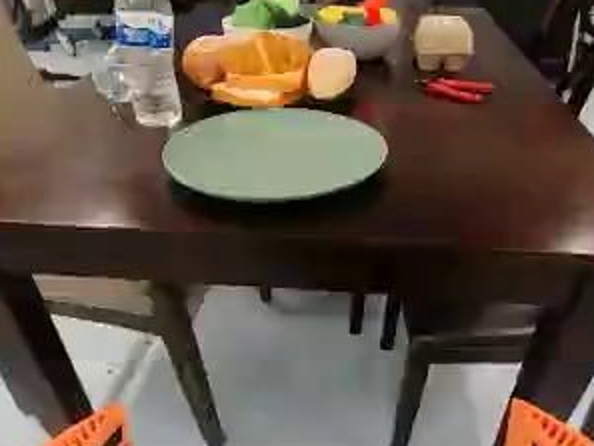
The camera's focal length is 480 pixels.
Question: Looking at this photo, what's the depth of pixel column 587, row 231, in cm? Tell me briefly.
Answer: Roughly 43.5 cm.

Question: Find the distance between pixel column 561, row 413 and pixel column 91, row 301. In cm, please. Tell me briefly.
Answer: About 74.8 cm apart.

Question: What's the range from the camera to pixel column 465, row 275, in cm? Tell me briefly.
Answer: Around 44.0 cm.

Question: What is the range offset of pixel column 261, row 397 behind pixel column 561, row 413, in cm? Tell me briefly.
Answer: That's about 57.6 cm.

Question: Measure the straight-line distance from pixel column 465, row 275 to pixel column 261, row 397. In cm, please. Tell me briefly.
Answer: It's about 80.5 cm.

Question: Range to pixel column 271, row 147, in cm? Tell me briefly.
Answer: I'd estimate 60.6 cm.

